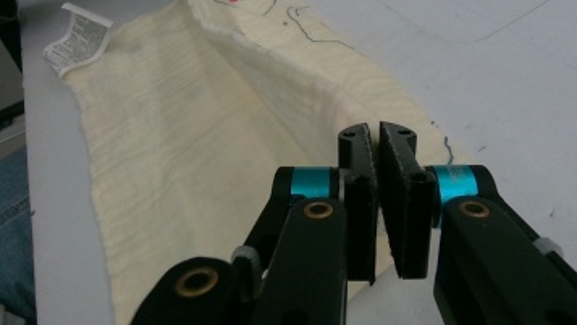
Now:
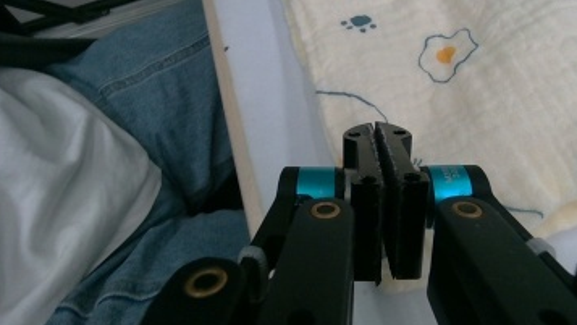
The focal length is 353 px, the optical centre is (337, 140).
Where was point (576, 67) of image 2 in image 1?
hidden
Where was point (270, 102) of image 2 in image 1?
[66, 267]
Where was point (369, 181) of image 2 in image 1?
on the gripper
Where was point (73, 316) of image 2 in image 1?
out of view
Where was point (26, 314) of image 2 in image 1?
out of view
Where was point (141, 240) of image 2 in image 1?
out of view
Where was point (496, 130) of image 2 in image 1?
hidden
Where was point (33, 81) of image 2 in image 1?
out of view
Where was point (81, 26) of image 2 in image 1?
out of view
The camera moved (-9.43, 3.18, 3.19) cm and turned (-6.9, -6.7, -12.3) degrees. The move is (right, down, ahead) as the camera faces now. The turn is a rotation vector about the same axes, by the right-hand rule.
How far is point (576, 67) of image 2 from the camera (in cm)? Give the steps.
Match in image 1: hidden, so can't triangulate
Depth ≈ 15.0 cm
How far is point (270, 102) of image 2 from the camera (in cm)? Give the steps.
Match in image 1: (66, 267)
Lens distortion: small
Without the rotation = (66, 267) rotated by (6.9, 6.7, 12.3) degrees = (118, 164)
Shift in x = 118 − 270 = -152 px
Pixels from centre = 118 − 337 = -219 px
Depth = (focal length × move right − pixels from centre × move ahead) ÷ shift = (353 × (-9.43) − (-219) × 3.19) ÷ (-152) = (-3328.79 − (-698.61)) ÷ (-152) = -2630.18 ÷ (-152) = 17.3 cm
